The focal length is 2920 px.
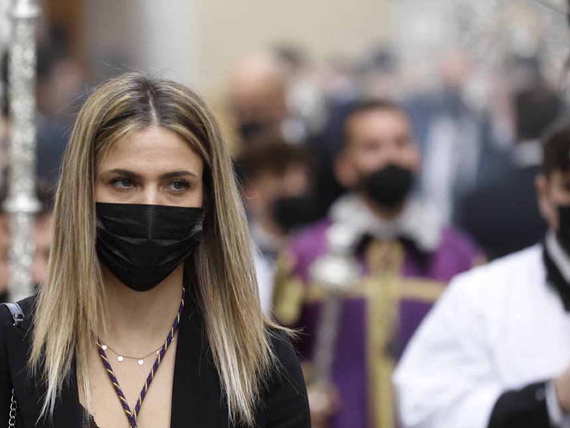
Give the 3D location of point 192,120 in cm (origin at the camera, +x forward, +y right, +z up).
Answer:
(614, -19, 20)

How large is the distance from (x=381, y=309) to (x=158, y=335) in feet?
20.2

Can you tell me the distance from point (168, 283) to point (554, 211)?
315 centimetres

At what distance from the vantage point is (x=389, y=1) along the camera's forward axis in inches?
1626

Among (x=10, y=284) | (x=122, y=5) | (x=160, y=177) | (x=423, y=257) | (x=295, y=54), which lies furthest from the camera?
(x=122, y=5)

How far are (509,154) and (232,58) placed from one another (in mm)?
15296

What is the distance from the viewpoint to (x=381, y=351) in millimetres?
12319

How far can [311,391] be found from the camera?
479 inches

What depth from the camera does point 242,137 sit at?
1857 cm

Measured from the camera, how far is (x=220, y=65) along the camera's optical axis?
39012 mm

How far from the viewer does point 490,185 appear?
544 inches

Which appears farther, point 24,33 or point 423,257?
point 423,257

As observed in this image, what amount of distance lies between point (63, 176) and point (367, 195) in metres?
6.76

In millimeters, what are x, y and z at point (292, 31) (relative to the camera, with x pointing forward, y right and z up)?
(40508, 106, 2532)

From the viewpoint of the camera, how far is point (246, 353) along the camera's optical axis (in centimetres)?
618

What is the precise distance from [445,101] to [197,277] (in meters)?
22.1

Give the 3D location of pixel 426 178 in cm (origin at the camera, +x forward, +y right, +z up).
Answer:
(2688, 130, 33)

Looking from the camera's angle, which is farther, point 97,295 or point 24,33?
point 24,33

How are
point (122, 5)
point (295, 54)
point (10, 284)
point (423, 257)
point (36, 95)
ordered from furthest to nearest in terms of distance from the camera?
1. point (122, 5)
2. point (295, 54)
3. point (36, 95)
4. point (423, 257)
5. point (10, 284)

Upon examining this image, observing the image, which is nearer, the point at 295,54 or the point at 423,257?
the point at 423,257

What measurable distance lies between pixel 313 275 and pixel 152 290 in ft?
20.4

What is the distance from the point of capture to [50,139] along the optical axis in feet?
59.8

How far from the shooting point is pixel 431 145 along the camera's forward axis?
1081 inches
